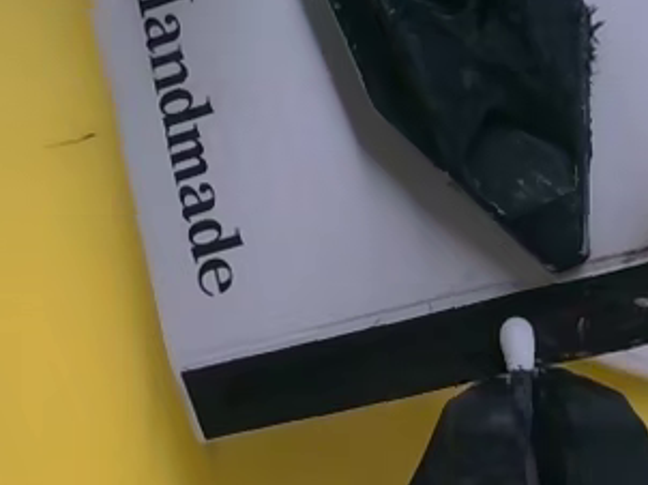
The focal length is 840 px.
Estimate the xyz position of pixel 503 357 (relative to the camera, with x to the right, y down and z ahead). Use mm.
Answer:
(24, 16, 111)

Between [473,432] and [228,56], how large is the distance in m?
0.071

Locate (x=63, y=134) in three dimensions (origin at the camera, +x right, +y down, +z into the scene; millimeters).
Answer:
(-58, -24, 201)

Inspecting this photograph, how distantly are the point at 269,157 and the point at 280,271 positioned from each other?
1.6 centimetres

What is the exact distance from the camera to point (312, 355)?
118mm

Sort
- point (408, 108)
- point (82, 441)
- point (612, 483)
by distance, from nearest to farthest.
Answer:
1. point (612, 483)
2. point (408, 108)
3. point (82, 441)

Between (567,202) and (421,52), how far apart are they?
26mm

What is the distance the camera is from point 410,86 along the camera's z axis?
10.7 centimetres

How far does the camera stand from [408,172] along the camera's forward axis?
115 millimetres

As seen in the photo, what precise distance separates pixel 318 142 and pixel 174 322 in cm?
3.3

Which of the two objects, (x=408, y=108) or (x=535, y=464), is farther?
(x=408, y=108)

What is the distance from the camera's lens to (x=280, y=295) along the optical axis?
120 mm

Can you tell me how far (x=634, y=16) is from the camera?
106 mm

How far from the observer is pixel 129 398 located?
17.3 cm

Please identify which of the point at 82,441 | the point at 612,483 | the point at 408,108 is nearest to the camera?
the point at 612,483

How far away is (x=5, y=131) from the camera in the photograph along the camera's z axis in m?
0.197

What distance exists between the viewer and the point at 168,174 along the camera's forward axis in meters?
0.127

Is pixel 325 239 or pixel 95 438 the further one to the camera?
pixel 95 438

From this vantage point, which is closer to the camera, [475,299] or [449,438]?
[449,438]

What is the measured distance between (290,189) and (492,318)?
3.4 centimetres

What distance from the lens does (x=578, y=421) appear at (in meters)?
0.078

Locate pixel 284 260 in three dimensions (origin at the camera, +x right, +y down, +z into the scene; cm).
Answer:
(-0.5, 0.3, 12.0)
